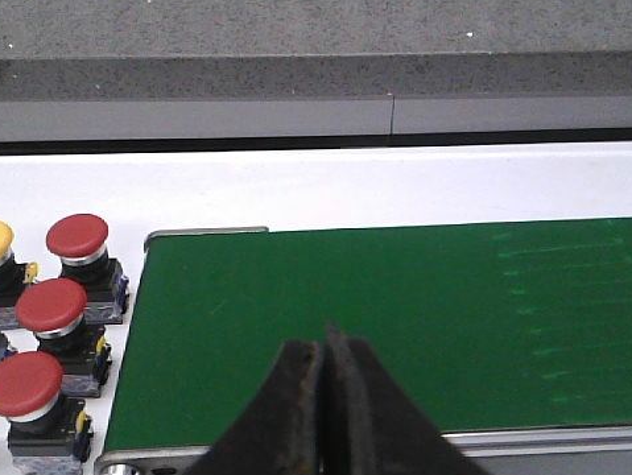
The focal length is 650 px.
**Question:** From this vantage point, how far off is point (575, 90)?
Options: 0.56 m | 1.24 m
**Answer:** 0.56 m

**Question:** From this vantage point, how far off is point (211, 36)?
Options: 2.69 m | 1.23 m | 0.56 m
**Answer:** 0.56 m

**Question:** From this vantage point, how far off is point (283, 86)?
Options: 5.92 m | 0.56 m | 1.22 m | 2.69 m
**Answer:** 0.56 m

